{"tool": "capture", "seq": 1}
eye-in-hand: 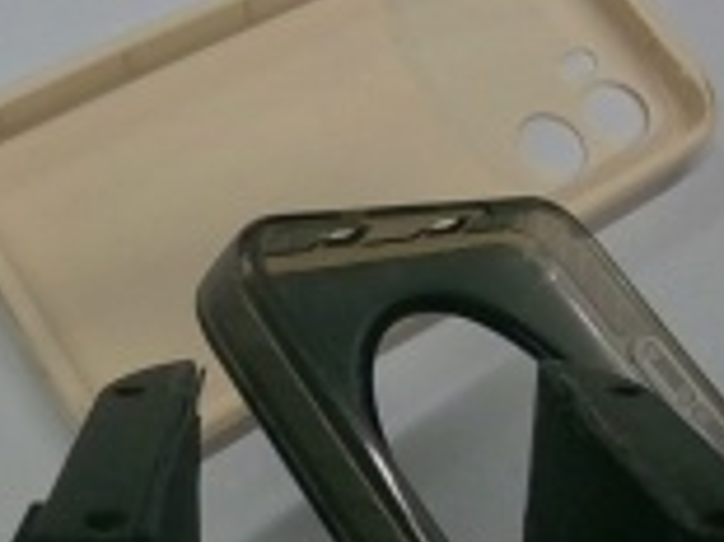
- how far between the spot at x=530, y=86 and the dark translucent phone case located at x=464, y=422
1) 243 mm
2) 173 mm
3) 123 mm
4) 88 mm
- 4
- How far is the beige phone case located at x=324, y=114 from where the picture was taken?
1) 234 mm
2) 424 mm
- 1
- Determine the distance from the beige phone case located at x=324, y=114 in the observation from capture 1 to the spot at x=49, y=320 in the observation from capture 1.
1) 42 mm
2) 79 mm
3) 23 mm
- 2
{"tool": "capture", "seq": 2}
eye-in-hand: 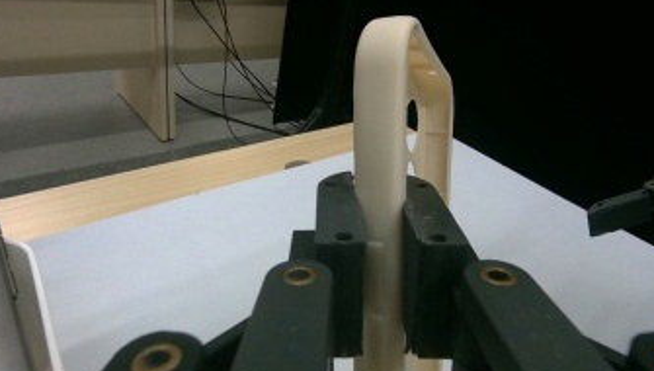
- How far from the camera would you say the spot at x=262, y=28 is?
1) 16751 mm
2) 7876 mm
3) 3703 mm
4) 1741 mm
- 4
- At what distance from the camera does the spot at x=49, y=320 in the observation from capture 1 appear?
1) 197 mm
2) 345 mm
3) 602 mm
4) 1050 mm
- 1
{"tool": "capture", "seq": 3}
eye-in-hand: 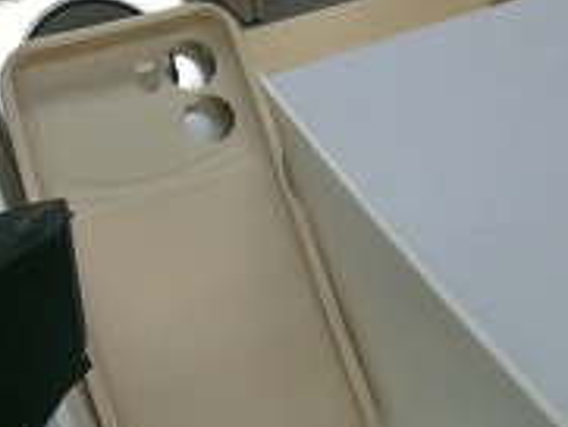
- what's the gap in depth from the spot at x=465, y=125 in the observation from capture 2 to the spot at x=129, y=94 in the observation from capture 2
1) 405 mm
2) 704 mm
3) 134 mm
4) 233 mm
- 2
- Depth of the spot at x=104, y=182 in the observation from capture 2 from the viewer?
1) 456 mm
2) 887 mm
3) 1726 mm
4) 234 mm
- 1
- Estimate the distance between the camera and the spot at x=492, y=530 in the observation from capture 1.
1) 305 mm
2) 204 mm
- 2
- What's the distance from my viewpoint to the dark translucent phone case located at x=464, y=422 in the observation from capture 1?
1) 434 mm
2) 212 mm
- 2
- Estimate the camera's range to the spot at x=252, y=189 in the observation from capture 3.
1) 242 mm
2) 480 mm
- 1
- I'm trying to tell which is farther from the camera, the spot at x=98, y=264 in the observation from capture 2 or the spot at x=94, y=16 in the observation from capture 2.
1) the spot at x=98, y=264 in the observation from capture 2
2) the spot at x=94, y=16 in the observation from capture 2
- 2
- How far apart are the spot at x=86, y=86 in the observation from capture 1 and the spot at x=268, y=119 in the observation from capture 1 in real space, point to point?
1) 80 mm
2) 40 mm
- 2
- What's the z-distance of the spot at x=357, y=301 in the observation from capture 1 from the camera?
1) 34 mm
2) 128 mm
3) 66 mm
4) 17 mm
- 2
